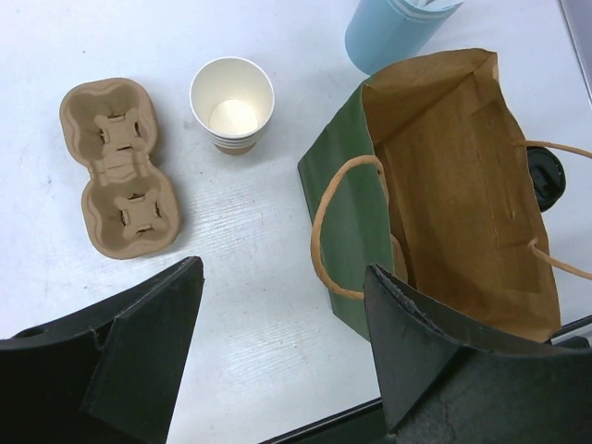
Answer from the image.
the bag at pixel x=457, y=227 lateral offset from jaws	right 165 millimetres
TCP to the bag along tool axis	149 millimetres
